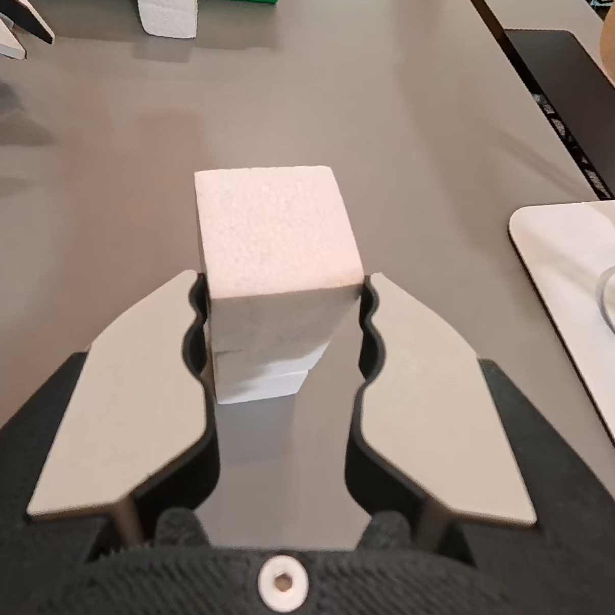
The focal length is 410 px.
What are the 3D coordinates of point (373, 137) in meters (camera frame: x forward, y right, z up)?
(0.372, 0.058, 0.155)

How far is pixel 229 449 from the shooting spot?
237mm

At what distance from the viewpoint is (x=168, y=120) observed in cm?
33.6

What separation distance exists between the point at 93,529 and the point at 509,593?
5.6 centimetres

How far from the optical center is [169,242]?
28.7 cm

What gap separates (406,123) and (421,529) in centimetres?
38.9

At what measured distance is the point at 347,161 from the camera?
353 millimetres

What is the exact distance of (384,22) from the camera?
0.45m

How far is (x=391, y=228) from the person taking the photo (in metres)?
0.33

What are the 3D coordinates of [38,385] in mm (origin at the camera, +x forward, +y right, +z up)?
(230, -157, -44)

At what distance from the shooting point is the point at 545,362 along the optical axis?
304 mm

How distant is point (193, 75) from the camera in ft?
1.19

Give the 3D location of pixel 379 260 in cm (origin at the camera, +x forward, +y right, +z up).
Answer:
(31.6, 5.4, 3.7)

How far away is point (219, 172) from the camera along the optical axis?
0.14m
